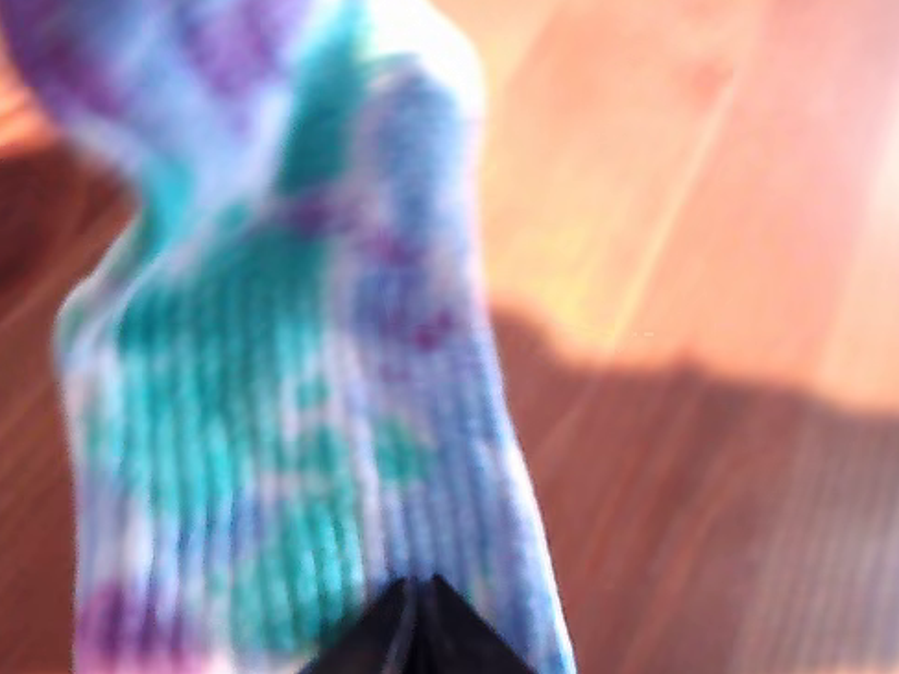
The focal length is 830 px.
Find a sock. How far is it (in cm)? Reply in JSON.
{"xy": [294, 440], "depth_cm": 13.6}
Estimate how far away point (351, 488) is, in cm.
13.5
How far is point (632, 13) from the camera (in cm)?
21.3
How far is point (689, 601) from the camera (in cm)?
16.1
